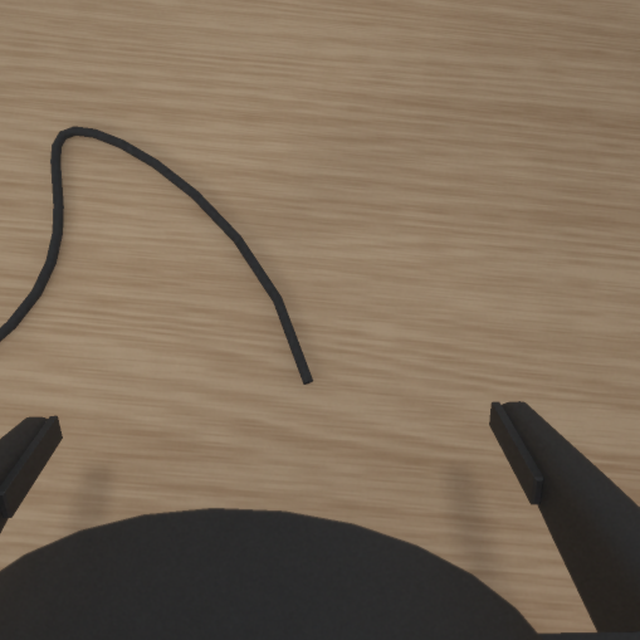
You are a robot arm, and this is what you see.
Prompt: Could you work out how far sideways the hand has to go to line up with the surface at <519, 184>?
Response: Should be 9.6cm to the right.

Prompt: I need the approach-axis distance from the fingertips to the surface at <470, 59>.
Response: Around 17.2cm forward.

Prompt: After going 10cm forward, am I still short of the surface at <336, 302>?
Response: no

